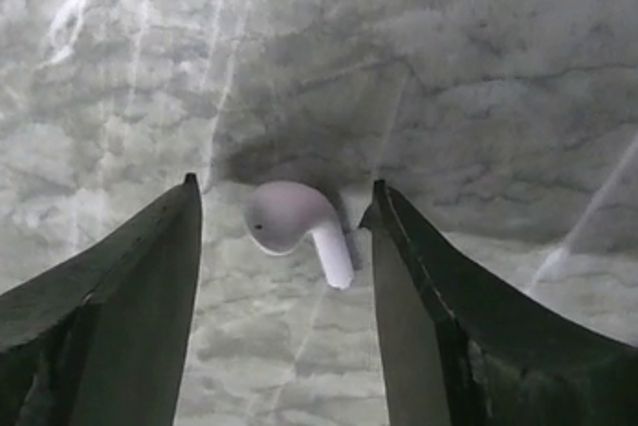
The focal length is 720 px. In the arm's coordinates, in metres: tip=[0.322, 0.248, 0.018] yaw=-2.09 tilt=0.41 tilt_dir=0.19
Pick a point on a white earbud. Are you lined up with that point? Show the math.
White earbud: at (286, 212)
Going straight down, the gripper lands at: (284, 201)
Gap right in the picture ≈ 0.001 m
Gap up in the picture ≈ 0.000 m
Picture right, in the arm's axes = (cos(yaw), sin(yaw)) = (cos(-2.09), sin(-2.09)) = (-0.496, -0.868)
Picture up, in the arm's axes = (-sin(yaw), cos(yaw)) = (0.868, -0.496)
Move = gap right * picture right + gap up * picture up = 0.001 * (-0.496, -0.868) + 0.000 * (0.868, -0.496) = (0.000, -0.001) m
Goal = tip + move = (0.322, 0.248) + (0.000, -0.001) = (0.322, 0.247) m
Distance to move = sqrt(0.000^2 + (-0.001)^2) = 0.001 m
Lined up (within 0.02 m)? 0.001 < 0.02, so yes
